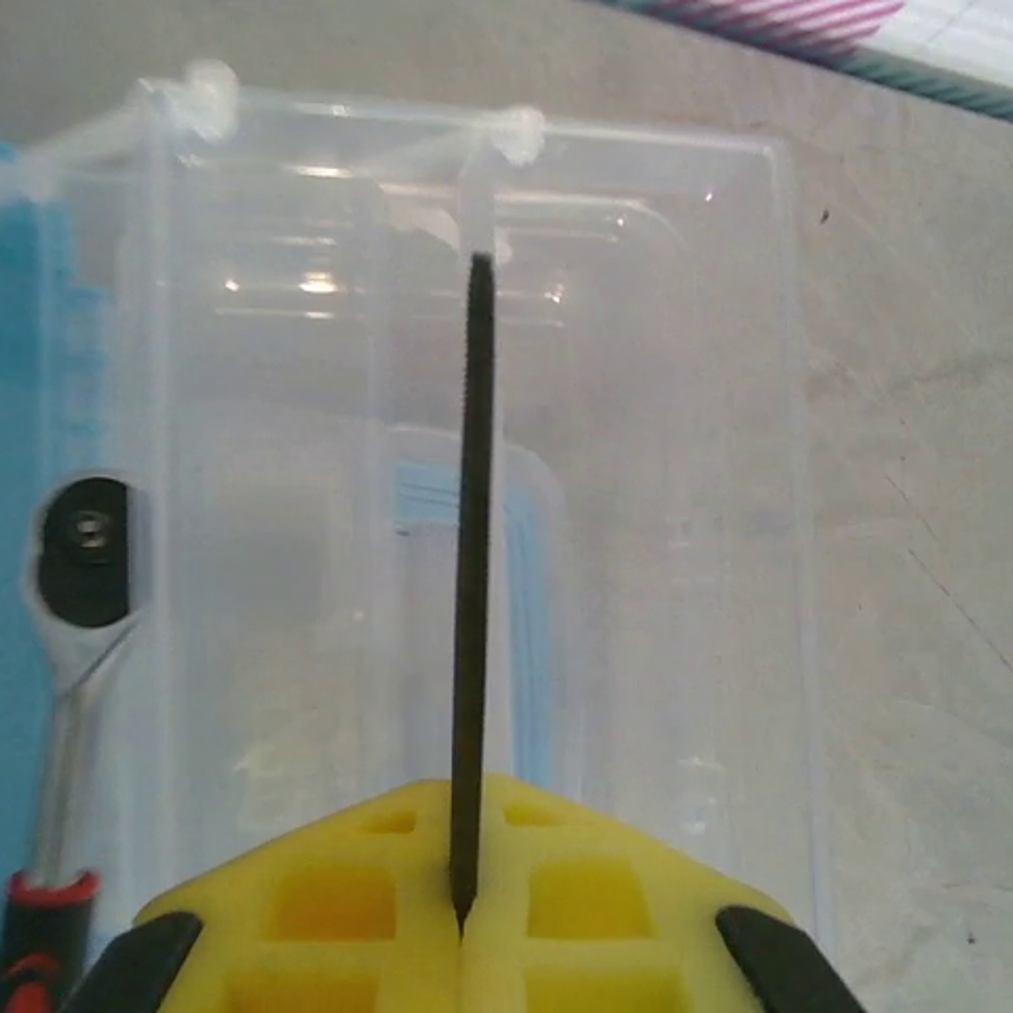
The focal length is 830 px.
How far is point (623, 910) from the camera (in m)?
0.070
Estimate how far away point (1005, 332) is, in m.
0.332
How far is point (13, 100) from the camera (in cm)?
25.7
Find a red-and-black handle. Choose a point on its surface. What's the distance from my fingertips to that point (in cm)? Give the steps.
Where the fingertips would meet: at (455, 822), depth ≈ 9.3 cm
Red-and-black handle: at (45, 923), depth ≈ 16.2 cm
Forward = object depth − fingertip depth = 16.2 − 9.3 = 6.9 cm
Right of the fingertips ≈ -7.9 cm
Down from the fingertips ≈ 4.6 cm
Straight-line distance = √(forward² + right² + down²) = √(6.9² + (-7.9)² + 4.6²) = 11.5 cm
